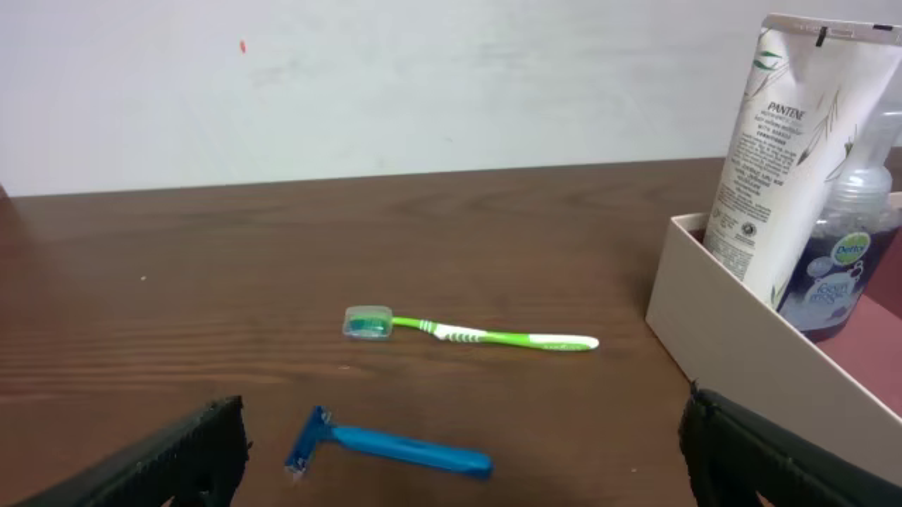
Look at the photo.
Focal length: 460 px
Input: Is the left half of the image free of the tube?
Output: yes
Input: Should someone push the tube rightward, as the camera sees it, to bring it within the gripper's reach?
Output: no
